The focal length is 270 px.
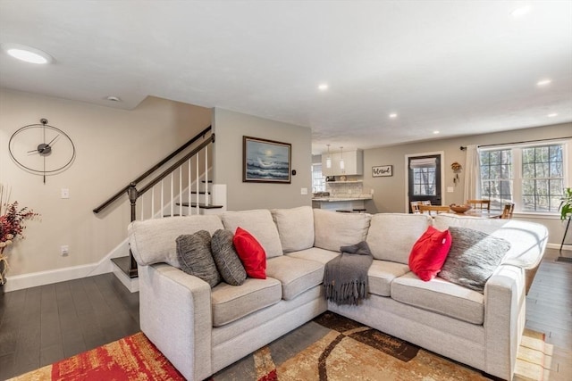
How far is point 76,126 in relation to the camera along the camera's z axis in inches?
143

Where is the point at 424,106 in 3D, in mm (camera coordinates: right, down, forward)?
(1984, -1199, 3865)

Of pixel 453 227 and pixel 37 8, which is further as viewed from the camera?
pixel 453 227

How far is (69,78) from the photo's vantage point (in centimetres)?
283

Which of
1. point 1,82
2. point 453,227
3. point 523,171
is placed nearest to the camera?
point 453,227

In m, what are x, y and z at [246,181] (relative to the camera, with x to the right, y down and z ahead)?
(-0.61, -0.14, 4.13)

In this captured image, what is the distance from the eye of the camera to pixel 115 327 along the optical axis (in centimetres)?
229

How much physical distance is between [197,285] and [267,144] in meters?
3.13

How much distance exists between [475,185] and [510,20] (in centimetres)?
485

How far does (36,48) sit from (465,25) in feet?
10.9

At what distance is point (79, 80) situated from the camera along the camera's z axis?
9.43 ft

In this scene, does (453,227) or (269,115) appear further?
(269,115)

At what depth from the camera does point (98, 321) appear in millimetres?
2396

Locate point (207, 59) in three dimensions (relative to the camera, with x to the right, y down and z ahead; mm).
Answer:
(-698, -1173, 2418)

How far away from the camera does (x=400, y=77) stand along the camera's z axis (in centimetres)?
285

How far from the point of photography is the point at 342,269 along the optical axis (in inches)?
92.4

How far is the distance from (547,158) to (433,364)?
222 inches

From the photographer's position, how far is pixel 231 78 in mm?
2828

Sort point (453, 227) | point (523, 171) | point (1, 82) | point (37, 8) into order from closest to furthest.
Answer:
point (37, 8) < point (453, 227) < point (1, 82) < point (523, 171)

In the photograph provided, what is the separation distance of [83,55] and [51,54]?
0.85ft

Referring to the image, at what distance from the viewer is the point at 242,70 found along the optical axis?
2.66 m

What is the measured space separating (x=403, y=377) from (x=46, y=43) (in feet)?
11.5

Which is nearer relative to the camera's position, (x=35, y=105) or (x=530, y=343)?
(x=530, y=343)
